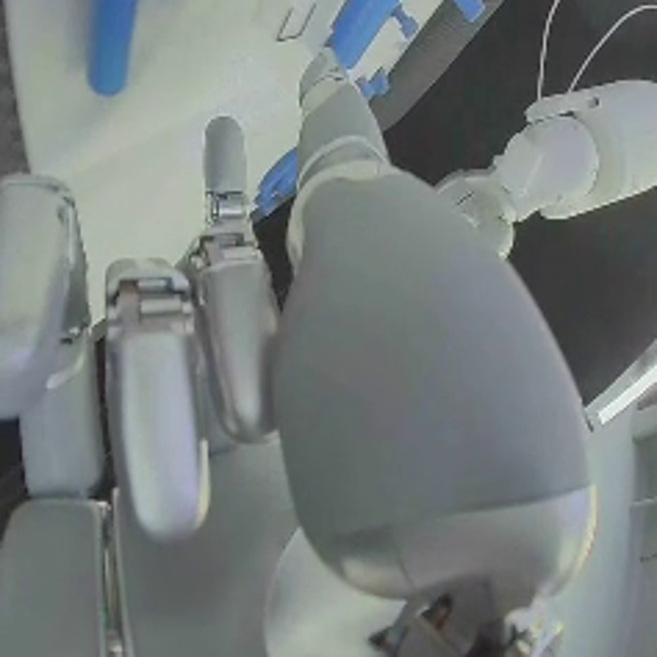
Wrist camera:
<question>I'd like to know which is nearer the camera: the spot at x=641, y=250 or the spot at x=159, y=156.</question>
<answer>spot at x=159, y=156</answer>
<question>Depth of the spot at x=192, y=101 from the viewer in cm? Roughly is fine. Digits only.</question>
<answer>16</answer>
<question>Tell me how far into the scene the spot at x=151, y=245 sits, measured from the camera. I need it in cm. Roughly is fine. Digits only.</question>
<answer>28</answer>
<question>Which one is closer up, the spot at x=18, y=45 or the spot at x=84, y=103?</question>
<answer>spot at x=18, y=45</answer>
<question>Estimate depth: the spot at x=591, y=334. I need it in cm. Roughly is fine. Digits only.</question>
<answer>103</answer>
<question>Any idea how far the spot at x=84, y=103 is from the spot at x=591, y=334 in cm? Roughly is fine. Digits only.</question>
<answer>130</answer>
